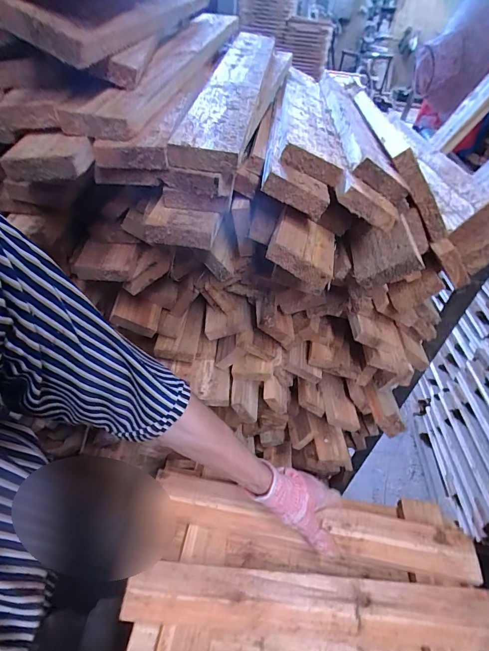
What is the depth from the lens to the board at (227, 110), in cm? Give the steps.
Edges: (243, 32), (197, 170)
Real size across the view ≈ 18.0 cm
Size in the image = sqrt((243 - 197)^2 + (170 - 32)^2) = 145 px
Focal length ≈ 350 px
Depth = focal length * real size / size in the image = 350 * 18.0 / 145 = 43.4 cm
